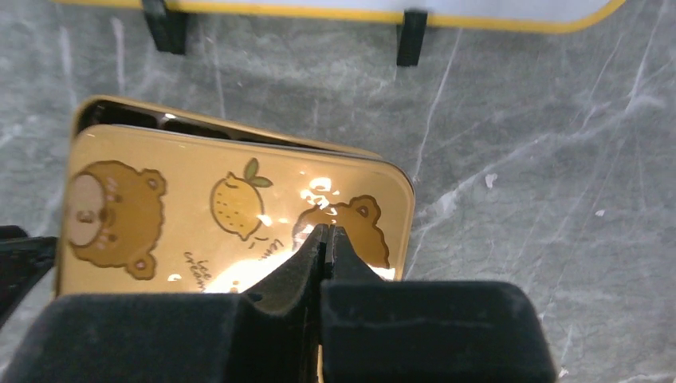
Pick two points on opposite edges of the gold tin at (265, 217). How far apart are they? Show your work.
Real span ≈ 18.1 cm
Edges: (64, 194), (408, 234)
Span in pixels = √((408 − 64)² + (234 − 194)²) = 346 px
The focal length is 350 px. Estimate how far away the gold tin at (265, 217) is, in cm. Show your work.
Distance from the camera = focal length × real span / span in pixels = 350 × 18.1 / 346 = 18.3 cm
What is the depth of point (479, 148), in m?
0.230
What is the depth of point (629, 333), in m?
0.238
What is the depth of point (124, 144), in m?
0.175
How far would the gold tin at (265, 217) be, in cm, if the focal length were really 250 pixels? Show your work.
Distance from the camera = focal length × real span / span in pixels = 250 × 18.1 / 346 = 13.1 cm
